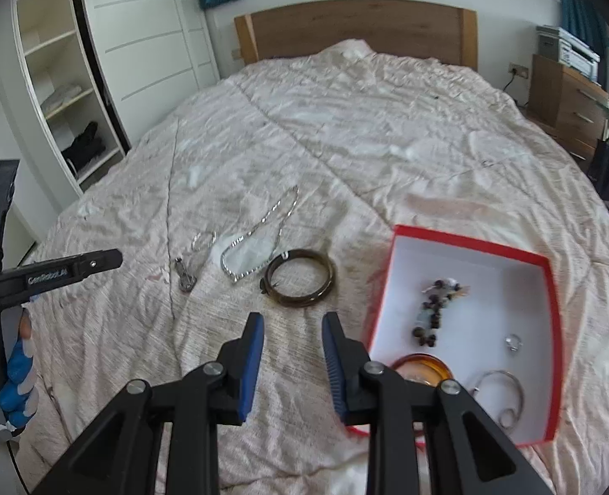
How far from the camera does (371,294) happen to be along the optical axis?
0.816ft

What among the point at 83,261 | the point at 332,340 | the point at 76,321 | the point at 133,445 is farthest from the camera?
the point at 76,321

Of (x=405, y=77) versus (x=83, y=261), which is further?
(x=405, y=77)

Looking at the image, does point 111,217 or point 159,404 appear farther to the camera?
point 111,217

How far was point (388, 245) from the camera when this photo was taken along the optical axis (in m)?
0.292

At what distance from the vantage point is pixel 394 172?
0.391 meters

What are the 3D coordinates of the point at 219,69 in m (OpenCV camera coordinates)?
(-0.637, -1.385, 1.587)

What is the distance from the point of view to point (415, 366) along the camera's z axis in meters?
0.199

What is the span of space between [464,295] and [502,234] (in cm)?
13.3

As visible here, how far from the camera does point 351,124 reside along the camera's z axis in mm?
559

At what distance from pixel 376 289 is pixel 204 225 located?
0.262 metres

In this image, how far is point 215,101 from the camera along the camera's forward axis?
2.891 ft

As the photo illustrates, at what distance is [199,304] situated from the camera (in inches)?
10.46

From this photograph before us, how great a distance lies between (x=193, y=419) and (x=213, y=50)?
7.144 ft

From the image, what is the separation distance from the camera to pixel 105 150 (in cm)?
101.7

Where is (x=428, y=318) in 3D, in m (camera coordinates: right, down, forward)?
(0.122, 0.069, 0.227)

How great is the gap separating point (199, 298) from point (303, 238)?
0.467 ft

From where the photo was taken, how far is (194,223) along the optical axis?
37.5 cm

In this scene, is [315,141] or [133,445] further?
[315,141]

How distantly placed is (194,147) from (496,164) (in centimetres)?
71.7

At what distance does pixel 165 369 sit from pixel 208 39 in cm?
210.1

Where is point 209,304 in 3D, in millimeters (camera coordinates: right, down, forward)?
(-104, 62, 267)

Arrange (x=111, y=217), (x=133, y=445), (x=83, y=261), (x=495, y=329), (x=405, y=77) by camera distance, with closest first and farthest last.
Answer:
1. (x=133, y=445)
2. (x=83, y=261)
3. (x=495, y=329)
4. (x=111, y=217)
5. (x=405, y=77)
